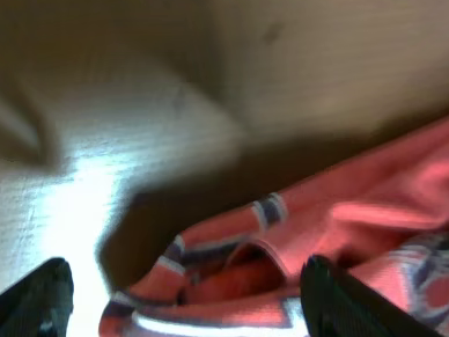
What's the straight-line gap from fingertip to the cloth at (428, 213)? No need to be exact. ~10 centimetres
